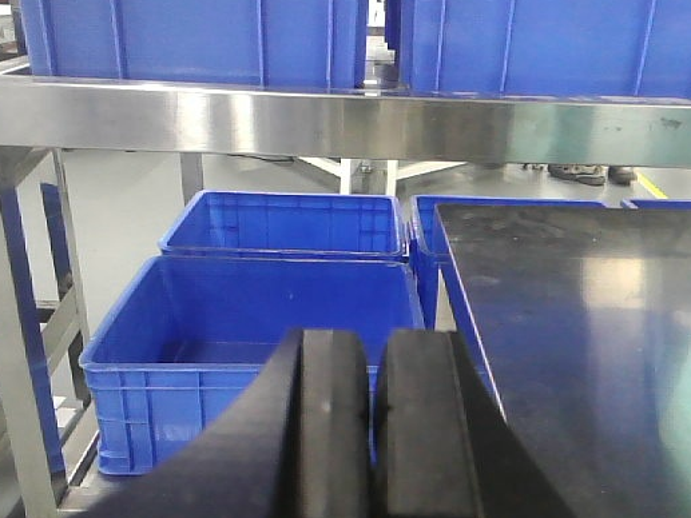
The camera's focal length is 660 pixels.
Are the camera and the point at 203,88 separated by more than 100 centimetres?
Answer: no
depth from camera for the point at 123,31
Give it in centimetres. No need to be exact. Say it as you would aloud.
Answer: sixty-two centimetres
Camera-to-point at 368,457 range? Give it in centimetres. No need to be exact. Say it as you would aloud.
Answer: nine centimetres
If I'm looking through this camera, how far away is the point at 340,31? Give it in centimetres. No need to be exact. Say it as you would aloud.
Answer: sixty-one centimetres
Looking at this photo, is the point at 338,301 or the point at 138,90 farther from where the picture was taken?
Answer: the point at 338,301
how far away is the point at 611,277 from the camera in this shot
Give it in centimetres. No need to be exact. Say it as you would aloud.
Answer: forty-nine centimetres
